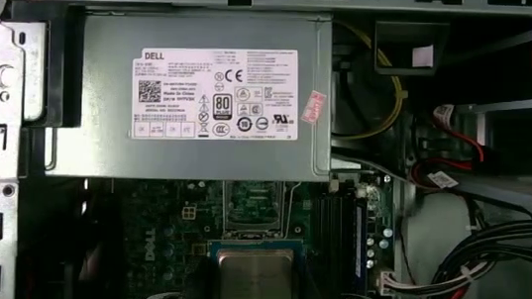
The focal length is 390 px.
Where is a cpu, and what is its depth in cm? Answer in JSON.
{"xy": [256, 287], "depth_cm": 15.0}
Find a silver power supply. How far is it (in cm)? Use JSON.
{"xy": [203, 108], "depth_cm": 18.4}
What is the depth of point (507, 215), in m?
0.282
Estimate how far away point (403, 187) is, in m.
0.334
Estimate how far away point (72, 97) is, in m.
0.180
